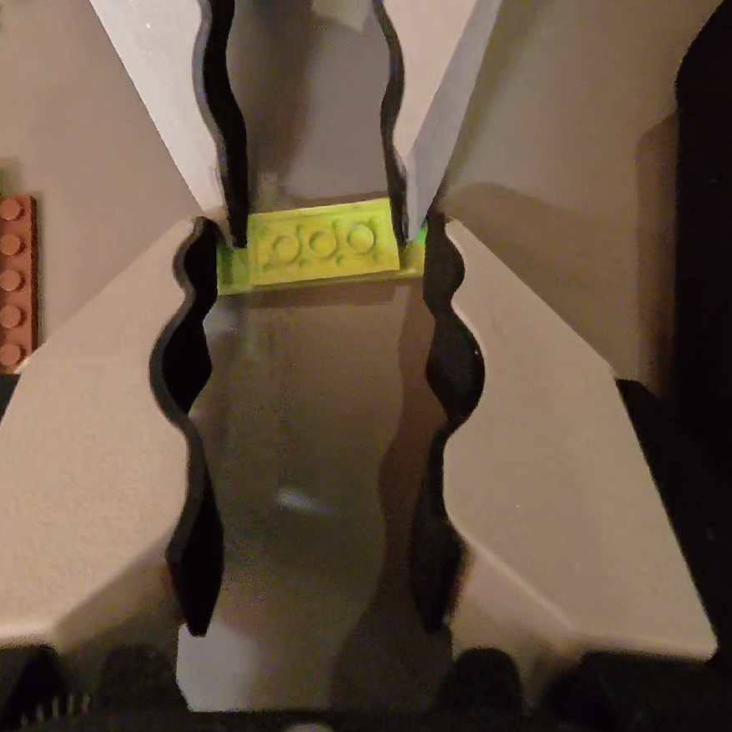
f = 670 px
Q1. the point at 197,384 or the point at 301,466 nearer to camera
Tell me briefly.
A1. Going with the point at 197,384.

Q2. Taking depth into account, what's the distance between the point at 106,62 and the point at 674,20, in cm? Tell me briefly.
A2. approx 13.8 centimeters

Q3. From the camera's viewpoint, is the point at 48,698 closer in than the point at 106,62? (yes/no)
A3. yes

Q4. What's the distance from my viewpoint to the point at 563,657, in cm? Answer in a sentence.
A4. I'd say 6.8 centimeters.

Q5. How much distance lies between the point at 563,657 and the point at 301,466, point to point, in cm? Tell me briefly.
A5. Somewhere around 8.4 centimeters.

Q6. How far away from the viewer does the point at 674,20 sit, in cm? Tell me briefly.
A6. About 16.4 centimeters from the camera.

